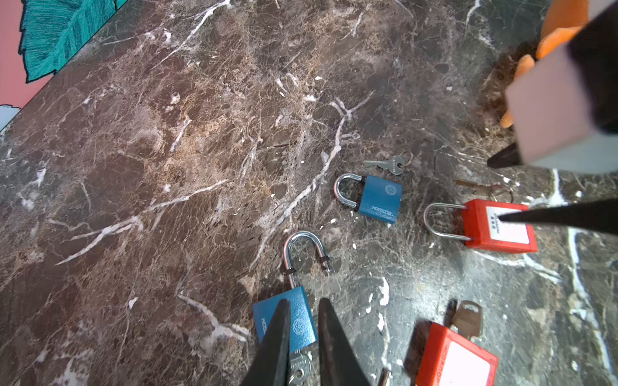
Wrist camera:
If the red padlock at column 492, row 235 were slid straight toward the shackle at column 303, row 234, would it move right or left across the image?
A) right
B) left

B)

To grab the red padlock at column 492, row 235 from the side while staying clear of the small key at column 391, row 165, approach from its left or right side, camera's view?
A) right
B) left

A)

